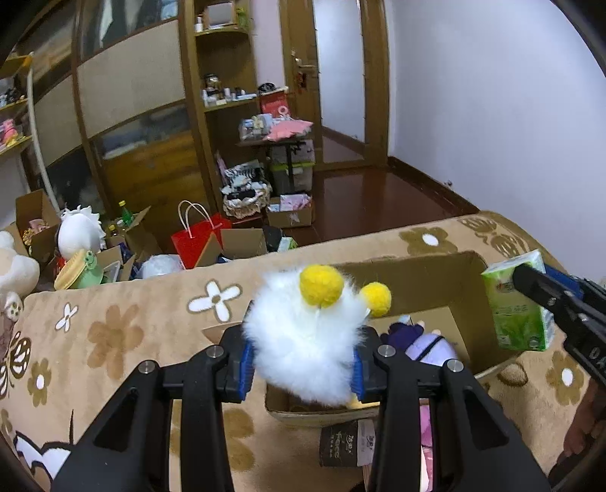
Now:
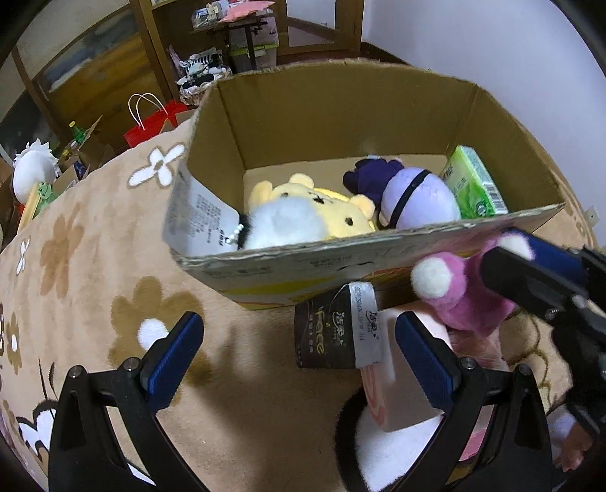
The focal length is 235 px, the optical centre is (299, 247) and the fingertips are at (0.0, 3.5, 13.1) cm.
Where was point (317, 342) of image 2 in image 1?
[335, 451]
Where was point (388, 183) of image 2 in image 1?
[409, 347]
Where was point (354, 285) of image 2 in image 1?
[361, 421]
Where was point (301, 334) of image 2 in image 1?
[325, 446]
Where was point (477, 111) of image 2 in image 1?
[474, 272]
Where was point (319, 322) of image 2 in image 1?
[337, 440]
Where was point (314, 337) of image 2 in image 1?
[333, 448]
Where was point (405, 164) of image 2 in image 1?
[425, 328]
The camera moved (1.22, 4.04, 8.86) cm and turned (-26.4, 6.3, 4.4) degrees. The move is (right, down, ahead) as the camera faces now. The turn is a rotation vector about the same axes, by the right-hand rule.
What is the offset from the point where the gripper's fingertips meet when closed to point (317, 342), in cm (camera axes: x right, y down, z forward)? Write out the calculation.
In image 1: (335, 451)
Lens distortion: too large to triangulate
Depth ≈ 13.0 cm
Right of the camera ≈ 1.0 cm
Down from the camera ≈ 5.6 cm
From the fingertips = (right, down, depth) − fingertips = (1.0, 5.6, 13.0) − (0.0, 3.5, 13.1) = (1.0, 2.1, -0.1) cm
Would the fingertips close on that exact spot? no
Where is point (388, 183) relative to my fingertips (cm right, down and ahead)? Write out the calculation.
In image 1: (409, 347)
Lens distortion: too large to triangulate
Depth ≈ 17.1 cm
Right of the camera ≈ 7.0 cm
Down from the camera ≈ -5.0 cm
From the fingertips = (right, down, depth) − fingertips = (7.0, -5.0, 17.1) − (0.0, 3.5, 13.1) = (7.0, -8.5, 4.0) cm
Would the fingertips close on that exact spot? no
